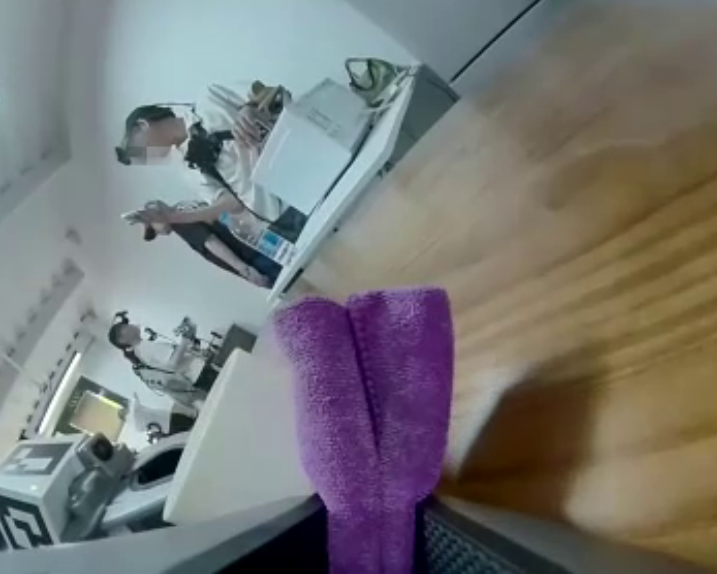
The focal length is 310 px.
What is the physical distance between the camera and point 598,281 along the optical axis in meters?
0.108

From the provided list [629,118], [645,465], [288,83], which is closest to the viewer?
[645,465]

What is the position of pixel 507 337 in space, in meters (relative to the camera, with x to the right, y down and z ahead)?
(0.069, 0.022, 0.135)

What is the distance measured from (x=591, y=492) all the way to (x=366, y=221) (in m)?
0.469

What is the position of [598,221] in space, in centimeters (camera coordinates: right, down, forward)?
(10.8, -3.4, 12.3)

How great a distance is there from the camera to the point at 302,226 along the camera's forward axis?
1.328 meters

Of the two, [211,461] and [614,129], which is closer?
[211,461]

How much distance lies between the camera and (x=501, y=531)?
2.22 inches

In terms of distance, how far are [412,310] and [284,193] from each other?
115.4cm

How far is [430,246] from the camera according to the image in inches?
10.20

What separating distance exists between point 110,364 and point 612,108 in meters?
5.946

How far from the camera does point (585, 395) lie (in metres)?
0.087

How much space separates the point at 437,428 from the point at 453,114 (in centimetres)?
47.5

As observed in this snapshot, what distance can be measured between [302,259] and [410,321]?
2.603 ft

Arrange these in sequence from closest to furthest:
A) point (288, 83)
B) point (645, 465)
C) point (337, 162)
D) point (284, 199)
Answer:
point (645, 465)
point (337, 162)
point (284, 199)
point (288, 83)

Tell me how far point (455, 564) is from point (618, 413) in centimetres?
6.9

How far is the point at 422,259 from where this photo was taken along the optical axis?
0.854ft

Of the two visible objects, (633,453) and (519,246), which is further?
(519,246)

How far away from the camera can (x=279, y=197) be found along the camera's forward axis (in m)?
1.166

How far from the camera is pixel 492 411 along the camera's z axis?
4.62 inches

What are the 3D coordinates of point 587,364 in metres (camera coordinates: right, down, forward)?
(0.083, 0.025, 0.093)

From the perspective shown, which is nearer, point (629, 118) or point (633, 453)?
point (633, 453)

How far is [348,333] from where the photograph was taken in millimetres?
97
